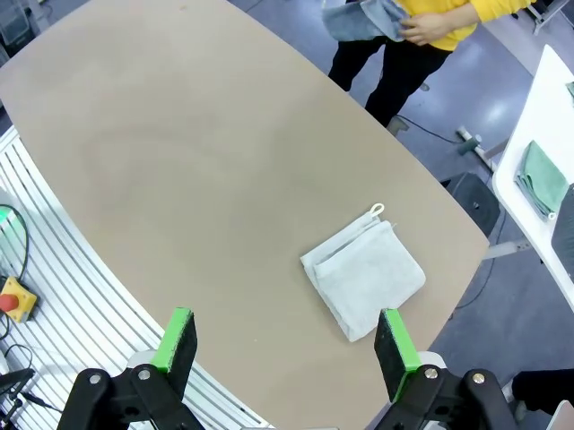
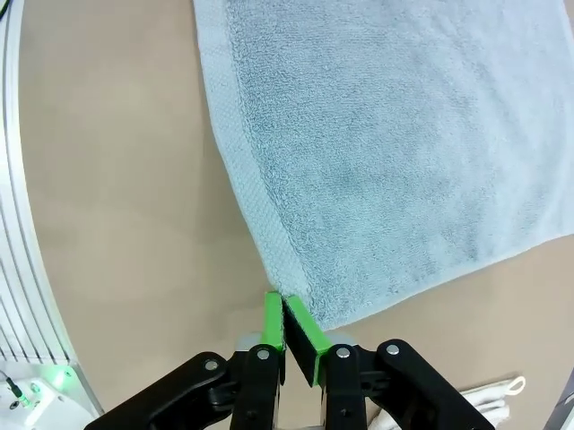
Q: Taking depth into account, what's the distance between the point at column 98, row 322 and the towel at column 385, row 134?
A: About 24.1 cm apart.
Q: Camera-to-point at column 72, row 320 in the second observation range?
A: Its depth is about 20.1 cm.
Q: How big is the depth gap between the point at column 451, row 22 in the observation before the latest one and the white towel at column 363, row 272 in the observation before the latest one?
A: 8.6 cm behind.
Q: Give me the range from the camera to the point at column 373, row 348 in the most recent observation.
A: Roughly 23.5 cm from the viewpoint.
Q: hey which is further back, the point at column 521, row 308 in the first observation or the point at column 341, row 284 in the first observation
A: The point at column 521, row 308 in the first observation.
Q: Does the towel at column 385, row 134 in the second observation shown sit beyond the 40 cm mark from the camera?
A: Nope
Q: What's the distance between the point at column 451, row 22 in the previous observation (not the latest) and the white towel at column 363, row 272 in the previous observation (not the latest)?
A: Estimated: 66.6 cm.
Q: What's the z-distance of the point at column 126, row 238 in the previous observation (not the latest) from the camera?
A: It's 51.8 cm away.
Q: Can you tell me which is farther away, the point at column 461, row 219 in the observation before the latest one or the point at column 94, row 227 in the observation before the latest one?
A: The point at column 461, row 219 in the observation before the latest one is further.
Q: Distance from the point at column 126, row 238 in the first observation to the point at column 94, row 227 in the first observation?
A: 6.8 cm
